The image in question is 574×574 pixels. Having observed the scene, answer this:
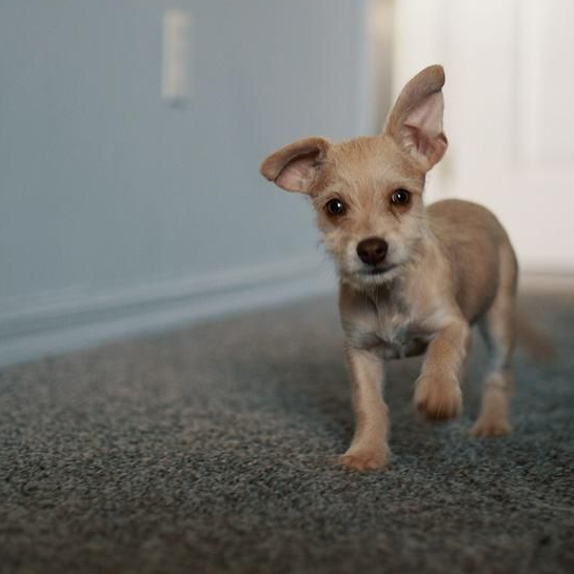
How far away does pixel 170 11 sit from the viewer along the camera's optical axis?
243cm

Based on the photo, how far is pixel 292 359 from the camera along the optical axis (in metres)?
2.11

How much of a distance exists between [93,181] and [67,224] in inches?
5.2

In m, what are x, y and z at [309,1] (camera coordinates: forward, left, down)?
(3.14, -0.07, -0.90)

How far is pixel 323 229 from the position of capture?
4.35ft

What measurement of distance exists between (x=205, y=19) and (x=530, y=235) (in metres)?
1.73

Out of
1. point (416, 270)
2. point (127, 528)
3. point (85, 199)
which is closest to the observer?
point (127, 528)

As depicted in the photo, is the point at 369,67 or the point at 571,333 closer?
the point at 571,333

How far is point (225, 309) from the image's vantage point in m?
2.75

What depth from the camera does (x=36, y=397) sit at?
65.1 inches

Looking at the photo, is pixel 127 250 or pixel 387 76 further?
pixel 387 76

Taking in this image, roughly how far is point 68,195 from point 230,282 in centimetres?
75

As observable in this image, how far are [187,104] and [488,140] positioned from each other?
5.43ft

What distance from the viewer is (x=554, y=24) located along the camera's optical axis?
12.2ft

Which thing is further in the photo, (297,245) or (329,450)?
(297,245)

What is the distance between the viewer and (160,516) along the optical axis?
41.2 inches

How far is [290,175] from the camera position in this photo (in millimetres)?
1393

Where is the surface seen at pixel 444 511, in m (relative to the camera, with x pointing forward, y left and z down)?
(1.07, -0.17, 0.24)

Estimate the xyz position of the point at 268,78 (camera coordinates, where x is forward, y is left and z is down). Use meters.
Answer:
(2.93, 0.06, -0.61)

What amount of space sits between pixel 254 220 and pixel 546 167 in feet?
4.47

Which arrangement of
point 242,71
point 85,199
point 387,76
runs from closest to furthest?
point 85,199 → point 242,71 → point 387,76

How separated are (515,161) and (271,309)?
4.56ft

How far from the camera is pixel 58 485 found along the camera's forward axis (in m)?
1.16
